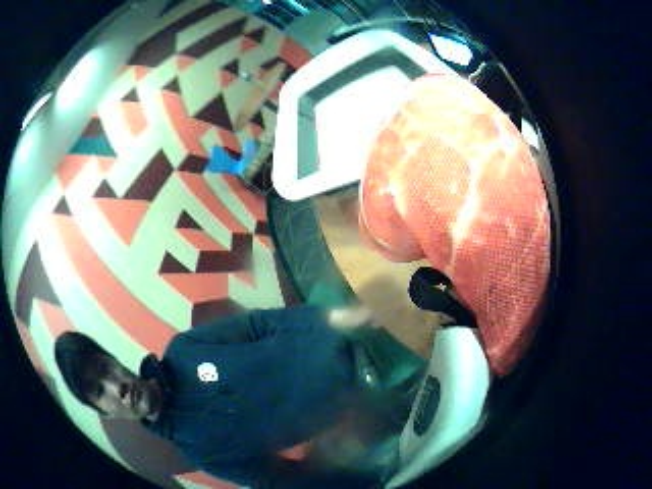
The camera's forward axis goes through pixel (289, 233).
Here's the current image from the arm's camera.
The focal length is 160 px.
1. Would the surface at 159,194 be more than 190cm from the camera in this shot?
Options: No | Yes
No
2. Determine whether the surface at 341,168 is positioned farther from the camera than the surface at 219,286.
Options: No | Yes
No
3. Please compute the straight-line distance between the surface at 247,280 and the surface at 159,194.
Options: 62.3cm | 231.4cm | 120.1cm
120.1cm
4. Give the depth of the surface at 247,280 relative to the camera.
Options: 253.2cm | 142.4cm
142.4cm
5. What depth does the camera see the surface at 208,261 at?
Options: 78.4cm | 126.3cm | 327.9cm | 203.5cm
126.3cm
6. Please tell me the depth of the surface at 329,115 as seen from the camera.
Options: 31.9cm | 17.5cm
31.9cm
